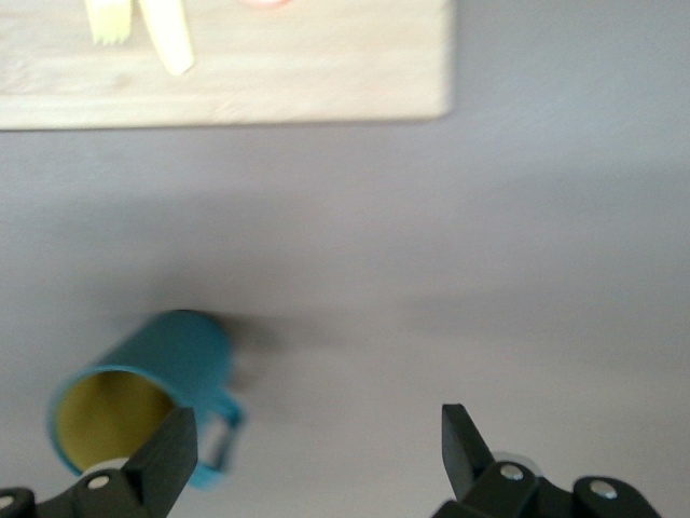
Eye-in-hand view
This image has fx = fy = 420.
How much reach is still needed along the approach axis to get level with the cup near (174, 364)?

82mm.

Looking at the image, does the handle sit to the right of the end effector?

No.

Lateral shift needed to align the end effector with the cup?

Left: 91mm.

